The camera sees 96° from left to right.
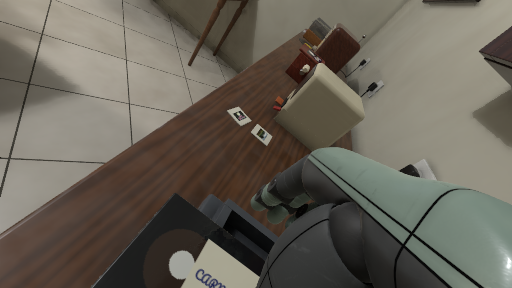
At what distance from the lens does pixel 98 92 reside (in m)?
1.352

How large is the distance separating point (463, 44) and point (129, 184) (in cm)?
104.4

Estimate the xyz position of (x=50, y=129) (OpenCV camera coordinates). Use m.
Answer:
(-0.944, -0.067, 1.072)

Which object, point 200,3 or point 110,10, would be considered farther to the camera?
point 200,3

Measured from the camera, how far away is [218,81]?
223.3cm

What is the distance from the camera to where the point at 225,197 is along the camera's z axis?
386mm

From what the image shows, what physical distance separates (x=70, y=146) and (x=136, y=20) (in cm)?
148.4

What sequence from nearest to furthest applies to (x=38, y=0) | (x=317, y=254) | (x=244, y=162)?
(x=317, y=254)
(x=244, y=162)
(x=38, y=0)

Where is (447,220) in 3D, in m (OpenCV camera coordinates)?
(0.049, 0.020, 0.060)

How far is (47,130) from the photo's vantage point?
3.484 ft

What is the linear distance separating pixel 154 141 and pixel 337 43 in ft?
3.462

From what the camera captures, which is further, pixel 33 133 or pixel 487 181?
pixel 33 133

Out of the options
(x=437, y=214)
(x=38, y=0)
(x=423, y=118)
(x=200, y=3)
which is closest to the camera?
(x=437, y=214)

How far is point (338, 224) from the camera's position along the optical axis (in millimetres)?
85

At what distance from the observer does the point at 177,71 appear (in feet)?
6.367

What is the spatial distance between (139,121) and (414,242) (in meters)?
1.532

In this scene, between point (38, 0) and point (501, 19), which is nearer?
point (501, 19)

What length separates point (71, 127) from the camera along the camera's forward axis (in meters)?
1.134

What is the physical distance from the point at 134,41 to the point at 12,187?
1386 mm

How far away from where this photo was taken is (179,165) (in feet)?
1.218

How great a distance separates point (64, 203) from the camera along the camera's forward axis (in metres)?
0.253

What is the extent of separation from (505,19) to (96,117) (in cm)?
169.0

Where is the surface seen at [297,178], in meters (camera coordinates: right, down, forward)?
(0.029, 0.024, 0.164)
